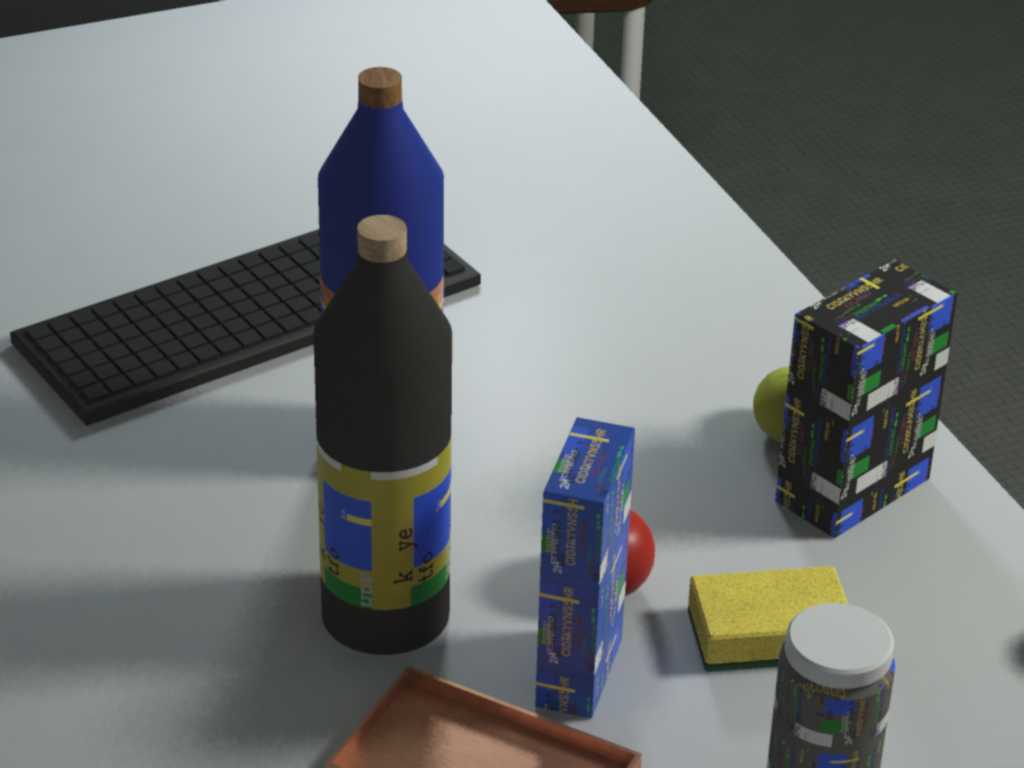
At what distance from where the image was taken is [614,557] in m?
1.602

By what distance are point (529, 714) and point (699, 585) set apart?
162mm

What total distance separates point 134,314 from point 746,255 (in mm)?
512

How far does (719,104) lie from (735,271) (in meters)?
2.008

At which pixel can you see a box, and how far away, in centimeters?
[583, 566], 155.9 centimeters

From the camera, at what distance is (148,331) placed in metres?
1.953

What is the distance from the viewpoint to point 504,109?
89.98 inches

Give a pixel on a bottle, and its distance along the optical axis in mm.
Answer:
(384,451), 1578 mm

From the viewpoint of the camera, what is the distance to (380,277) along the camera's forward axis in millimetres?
1534

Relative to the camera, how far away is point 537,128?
88.92 inches

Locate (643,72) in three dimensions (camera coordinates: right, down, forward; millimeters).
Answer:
(217, -515, 4124)

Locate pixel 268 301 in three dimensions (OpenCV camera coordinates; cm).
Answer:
(-19.4, -6.6, 199.0)

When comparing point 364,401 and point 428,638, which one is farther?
point 428,638

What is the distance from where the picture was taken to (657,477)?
184.3cm

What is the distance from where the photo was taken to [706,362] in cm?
196.5

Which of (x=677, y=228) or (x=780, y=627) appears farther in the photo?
(x=677, y=228)

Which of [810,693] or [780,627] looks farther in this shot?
[780,627]

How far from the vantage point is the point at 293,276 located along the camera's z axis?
2021 mm

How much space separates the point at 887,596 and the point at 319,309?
1.726 ft
